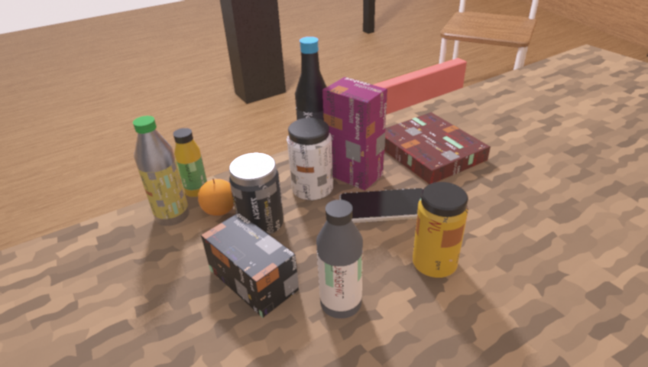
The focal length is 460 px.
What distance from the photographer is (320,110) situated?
0.793 m

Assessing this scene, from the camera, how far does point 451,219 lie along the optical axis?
56.9 cm

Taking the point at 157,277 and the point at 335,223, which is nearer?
the point at 335,223

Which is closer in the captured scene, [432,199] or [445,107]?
[432,199]

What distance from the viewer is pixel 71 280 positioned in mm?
655

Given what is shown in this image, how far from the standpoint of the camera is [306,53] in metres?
0.745

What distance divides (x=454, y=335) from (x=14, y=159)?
258.5 centimetres

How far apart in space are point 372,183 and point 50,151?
2.278m

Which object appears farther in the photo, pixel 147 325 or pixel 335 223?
pixel 147 325

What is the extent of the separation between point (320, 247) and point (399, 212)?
0.791 ft

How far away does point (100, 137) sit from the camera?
2.568 meters

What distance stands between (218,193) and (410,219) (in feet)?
1.009

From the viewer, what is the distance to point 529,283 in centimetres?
62.2

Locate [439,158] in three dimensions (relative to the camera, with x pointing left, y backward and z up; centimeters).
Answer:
(-20.3, -81.4, 4.4)

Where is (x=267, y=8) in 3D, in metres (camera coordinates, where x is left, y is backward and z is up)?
(0.316, -2.595, 0.983)

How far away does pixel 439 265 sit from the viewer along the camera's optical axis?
61.4cm

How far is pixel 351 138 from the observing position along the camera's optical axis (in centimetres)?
75.5

